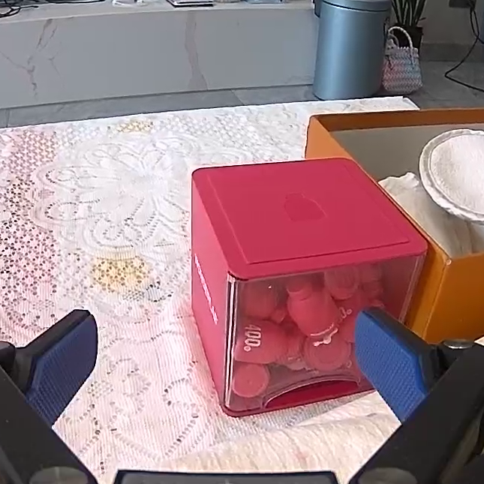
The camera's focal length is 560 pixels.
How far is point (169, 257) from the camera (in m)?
0.457
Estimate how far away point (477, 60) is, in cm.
241.9
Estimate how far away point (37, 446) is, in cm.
6.6
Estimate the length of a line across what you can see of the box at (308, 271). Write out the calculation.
Physical size ≈ 15.2 cm
Edge pixels: (301, 162), (318, 400)
Apparent size = sqrt((318 - 301)^2 + (400 - 162)^2) = 239 px
